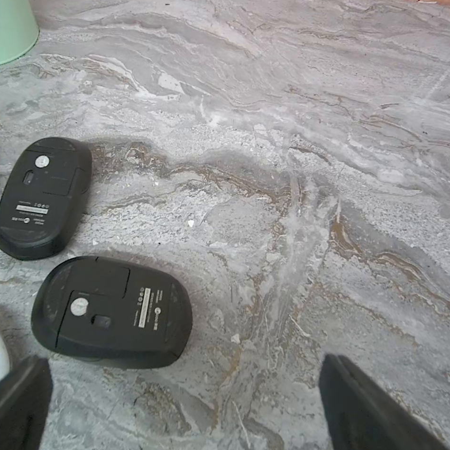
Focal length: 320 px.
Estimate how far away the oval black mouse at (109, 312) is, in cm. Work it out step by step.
True span ≈ 9.7 cm
Opposite edges: (36, 295), (190, 331)
Span in pixels = √((190 − 36)² + (331 − 295)²) = 158 px
Depth = focal length × true span / span in pixels = 320 × 9.7 / 158 = 19.6 cm
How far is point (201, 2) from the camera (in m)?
0.447
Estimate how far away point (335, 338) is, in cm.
21.9
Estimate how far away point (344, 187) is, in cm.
28.8
